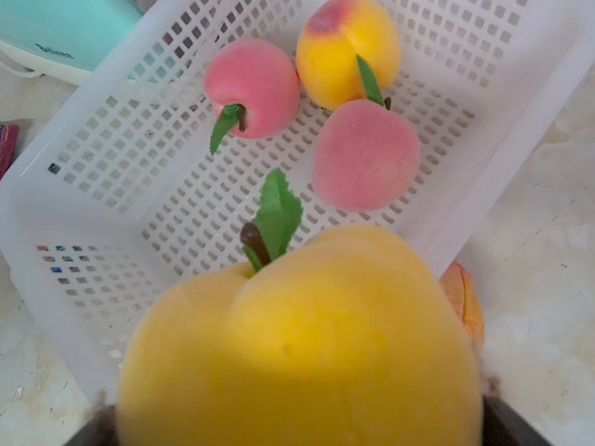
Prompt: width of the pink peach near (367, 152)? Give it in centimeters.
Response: About 7.1 cm.

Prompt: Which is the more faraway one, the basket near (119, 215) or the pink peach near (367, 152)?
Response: The basket.

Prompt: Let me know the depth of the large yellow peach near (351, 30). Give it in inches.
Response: About 11.5 in.

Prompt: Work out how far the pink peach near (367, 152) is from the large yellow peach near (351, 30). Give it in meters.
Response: About 0.089 m.

